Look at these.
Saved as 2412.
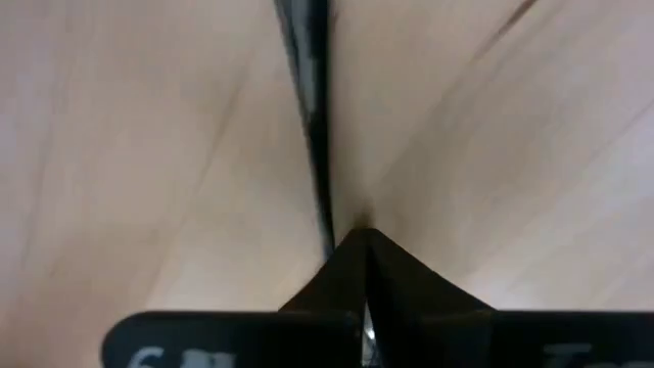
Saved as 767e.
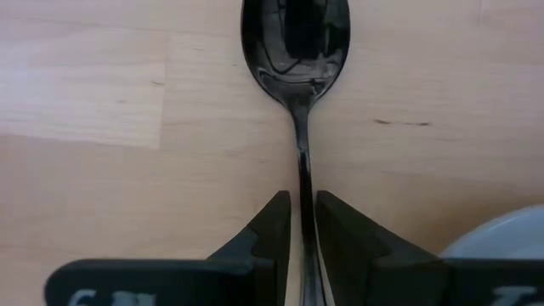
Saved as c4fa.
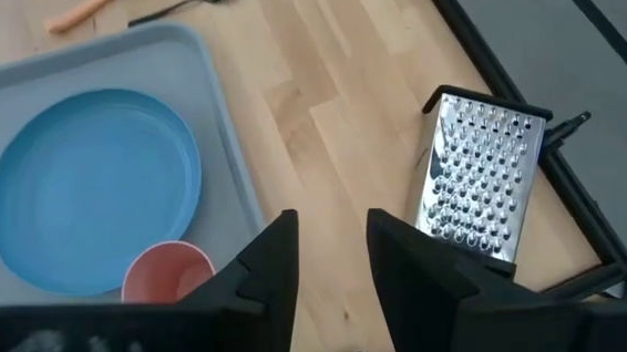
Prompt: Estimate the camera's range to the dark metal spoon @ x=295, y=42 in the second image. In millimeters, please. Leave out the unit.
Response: 91

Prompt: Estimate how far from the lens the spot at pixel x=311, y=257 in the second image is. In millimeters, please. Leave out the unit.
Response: 96

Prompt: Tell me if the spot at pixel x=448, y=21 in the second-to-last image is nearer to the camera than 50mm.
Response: no

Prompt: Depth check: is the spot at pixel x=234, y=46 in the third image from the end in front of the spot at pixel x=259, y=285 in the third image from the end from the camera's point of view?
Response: yes

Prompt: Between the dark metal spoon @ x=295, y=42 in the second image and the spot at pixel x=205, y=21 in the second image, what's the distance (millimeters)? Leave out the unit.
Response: 34

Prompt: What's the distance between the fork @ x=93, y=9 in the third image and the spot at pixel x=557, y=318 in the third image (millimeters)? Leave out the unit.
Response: 655

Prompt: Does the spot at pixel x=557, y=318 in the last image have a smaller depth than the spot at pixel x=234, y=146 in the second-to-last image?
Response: yes

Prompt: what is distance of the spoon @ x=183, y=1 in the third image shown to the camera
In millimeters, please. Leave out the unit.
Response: 532

